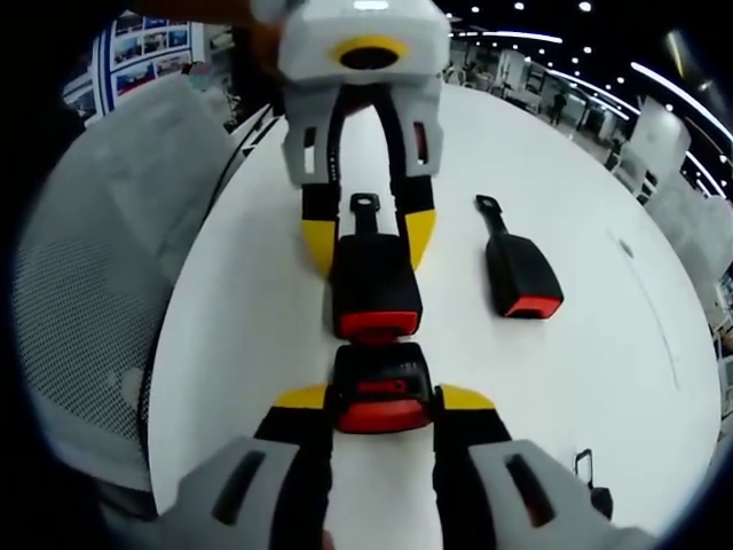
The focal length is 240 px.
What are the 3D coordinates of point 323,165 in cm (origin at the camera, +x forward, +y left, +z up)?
(12.6, 2.9, 6.6)

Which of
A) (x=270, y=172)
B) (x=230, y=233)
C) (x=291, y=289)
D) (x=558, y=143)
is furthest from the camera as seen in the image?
(x=558, y=143)

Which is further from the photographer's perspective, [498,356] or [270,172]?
[270,172]

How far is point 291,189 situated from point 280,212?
0.136 ft

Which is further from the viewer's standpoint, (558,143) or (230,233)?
(558,143)

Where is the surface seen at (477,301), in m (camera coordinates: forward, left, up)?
(0.167, -0.076, -0.016)

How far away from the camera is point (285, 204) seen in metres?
0.227

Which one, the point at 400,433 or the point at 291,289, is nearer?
the point at 400,433

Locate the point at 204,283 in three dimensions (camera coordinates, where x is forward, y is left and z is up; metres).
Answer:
(0.166, 0.140, -0.003)

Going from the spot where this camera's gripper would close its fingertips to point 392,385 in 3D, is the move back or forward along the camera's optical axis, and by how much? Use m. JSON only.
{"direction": "back", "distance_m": 0.020}

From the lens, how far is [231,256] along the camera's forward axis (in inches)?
7.23

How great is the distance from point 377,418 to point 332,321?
0.063 m

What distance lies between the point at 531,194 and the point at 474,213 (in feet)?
0.463

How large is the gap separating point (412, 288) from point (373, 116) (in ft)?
1.545

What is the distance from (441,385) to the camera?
104mm

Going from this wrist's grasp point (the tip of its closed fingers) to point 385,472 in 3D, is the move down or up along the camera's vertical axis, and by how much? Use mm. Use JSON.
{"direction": "down", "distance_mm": 41}

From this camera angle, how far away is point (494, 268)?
17.1cm

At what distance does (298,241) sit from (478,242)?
159 mm

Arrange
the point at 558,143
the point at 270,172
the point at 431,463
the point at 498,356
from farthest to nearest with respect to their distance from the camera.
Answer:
1. the point at 558,143
2. the point at 270,172
3. the point at 498,356
4. the point at 431,463

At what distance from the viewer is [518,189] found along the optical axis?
28.0 centimetres

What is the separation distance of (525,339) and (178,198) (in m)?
0.360

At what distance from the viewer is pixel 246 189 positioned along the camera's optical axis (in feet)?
0.808

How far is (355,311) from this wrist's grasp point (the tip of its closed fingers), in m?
0.048

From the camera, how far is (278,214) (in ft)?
0.710

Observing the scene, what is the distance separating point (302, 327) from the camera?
15.0 centimetres

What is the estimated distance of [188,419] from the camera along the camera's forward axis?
0.336ft

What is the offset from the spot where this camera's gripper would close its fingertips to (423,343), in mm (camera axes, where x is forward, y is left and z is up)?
(22, -27, 22)
